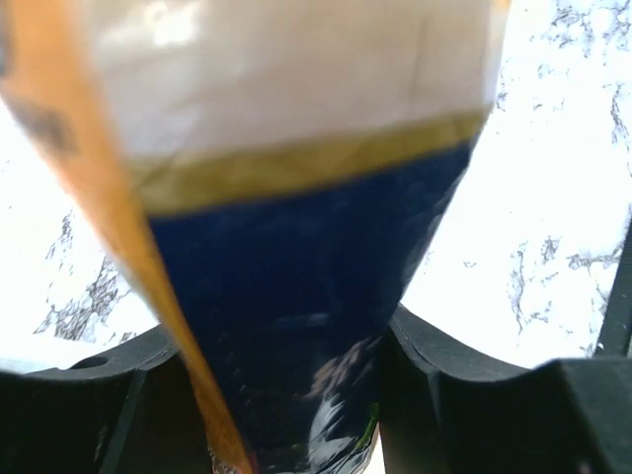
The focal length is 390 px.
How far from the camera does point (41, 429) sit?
0.049m

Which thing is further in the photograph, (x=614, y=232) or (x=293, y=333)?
(x=614, y=232)

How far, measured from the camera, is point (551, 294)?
1.120 ft

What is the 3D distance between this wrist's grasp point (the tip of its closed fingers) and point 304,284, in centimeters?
8.1

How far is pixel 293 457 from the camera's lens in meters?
0.106

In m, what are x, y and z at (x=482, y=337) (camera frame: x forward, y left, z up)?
(0.328, -0.139, -0.081)

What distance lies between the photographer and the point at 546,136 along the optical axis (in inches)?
15.58

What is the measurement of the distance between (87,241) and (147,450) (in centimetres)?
32.9

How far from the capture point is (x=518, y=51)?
431 mm

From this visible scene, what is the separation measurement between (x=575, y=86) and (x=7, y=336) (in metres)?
0.601

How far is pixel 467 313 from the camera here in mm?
334

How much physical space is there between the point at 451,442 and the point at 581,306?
0.350 m

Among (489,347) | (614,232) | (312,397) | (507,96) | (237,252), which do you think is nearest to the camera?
(237,252)

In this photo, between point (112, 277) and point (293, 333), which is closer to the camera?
point (293, 333)

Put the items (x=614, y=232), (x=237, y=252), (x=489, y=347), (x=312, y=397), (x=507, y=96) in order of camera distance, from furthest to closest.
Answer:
1. (x=507, y=96)
2. (x=614, y=232)
3. (x=489, y=347)
4. (x=312, y=397)
5. (x=237, y=252)

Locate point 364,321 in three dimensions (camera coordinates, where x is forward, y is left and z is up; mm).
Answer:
(83, -10, -17)

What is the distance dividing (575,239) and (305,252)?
1.251ft

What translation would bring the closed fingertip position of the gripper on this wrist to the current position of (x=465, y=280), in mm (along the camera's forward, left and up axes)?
(194, -137, -16)

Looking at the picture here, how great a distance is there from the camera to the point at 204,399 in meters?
0.092

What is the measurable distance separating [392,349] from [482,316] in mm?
272

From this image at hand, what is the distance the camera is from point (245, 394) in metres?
0.084

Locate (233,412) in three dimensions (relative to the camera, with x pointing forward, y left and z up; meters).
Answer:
(0.088, 0.020, -0.039)

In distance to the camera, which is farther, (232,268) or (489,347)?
(489,347)

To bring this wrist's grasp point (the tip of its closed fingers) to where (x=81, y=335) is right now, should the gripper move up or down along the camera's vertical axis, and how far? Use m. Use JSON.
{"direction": "down", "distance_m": 0.059}

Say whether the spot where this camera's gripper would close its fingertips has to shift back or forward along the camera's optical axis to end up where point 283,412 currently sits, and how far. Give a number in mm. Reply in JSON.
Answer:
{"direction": "back", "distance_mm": 58}

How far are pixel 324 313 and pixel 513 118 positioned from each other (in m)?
0.411

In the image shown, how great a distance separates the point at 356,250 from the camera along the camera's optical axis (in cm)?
6.8
